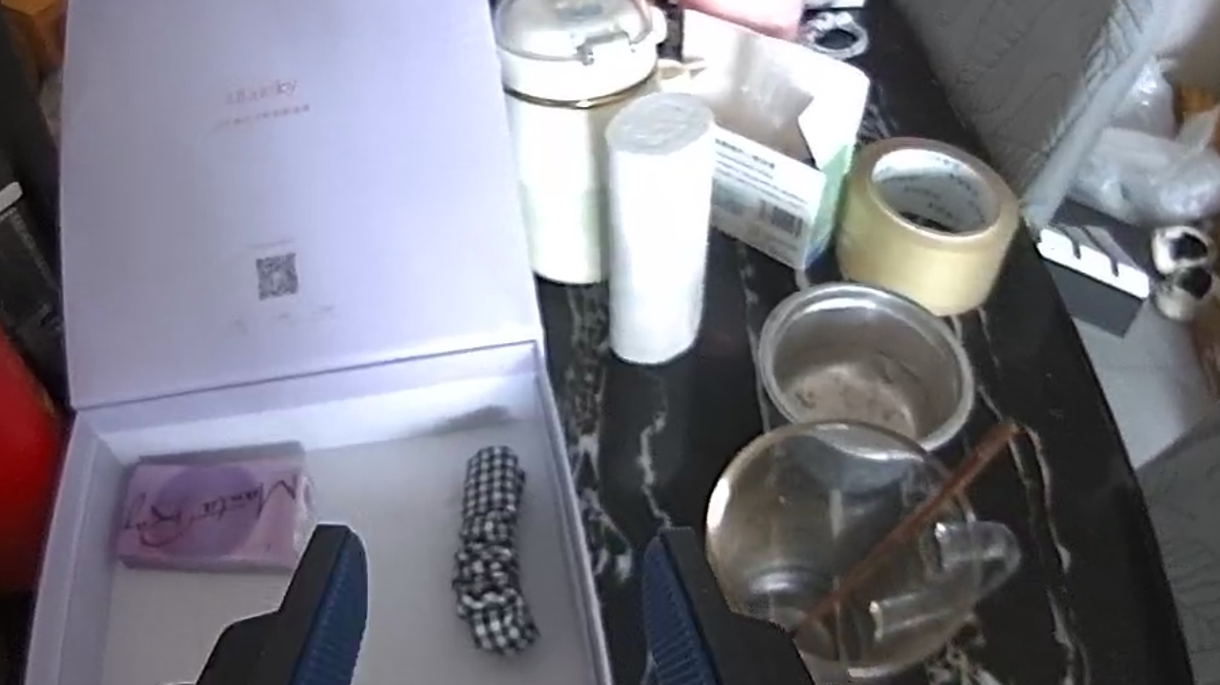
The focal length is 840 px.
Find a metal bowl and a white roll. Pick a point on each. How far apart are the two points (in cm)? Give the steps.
Metal bowl: at (858, 353), depth ≈ 38.6 cm
White roll: at (654, 139), depth ≈ 33.6 cm
Gap across the image ≈ 14.4 cm
Depth gap = 38.6 − 33.6 = 5.0 cm
Distance = √(gap across the image² + depth gap²) = √(14.4² + 5.0²) = 15.2 cm
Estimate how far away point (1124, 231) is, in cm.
130.8
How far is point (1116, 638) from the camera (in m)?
0.29
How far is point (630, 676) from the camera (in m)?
0.31
